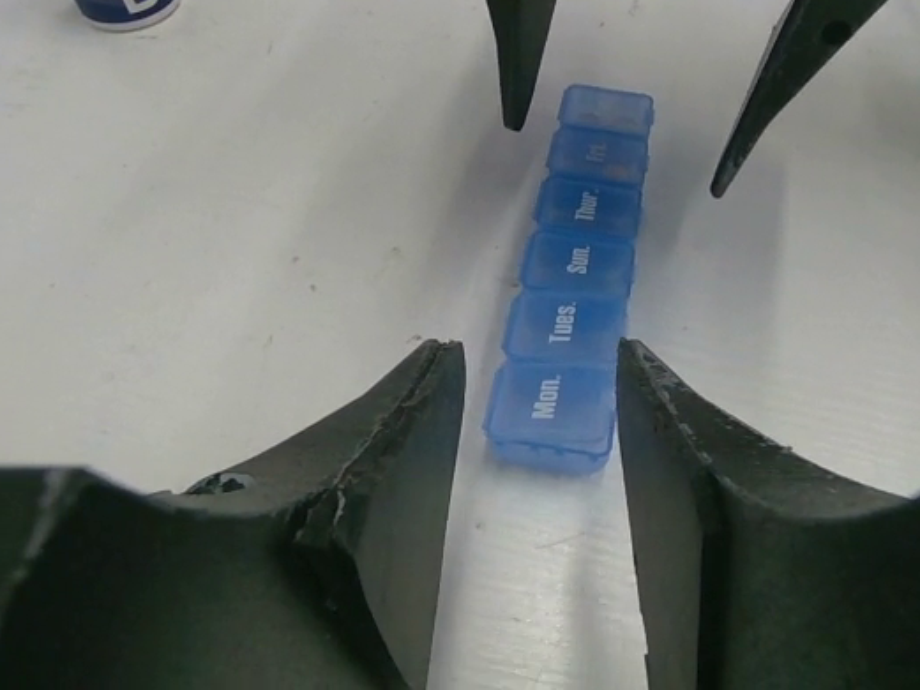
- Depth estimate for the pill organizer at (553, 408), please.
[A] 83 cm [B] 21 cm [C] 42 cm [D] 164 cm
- [B] 21 cm
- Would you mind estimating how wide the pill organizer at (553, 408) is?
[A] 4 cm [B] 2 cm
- [A] 4 cm
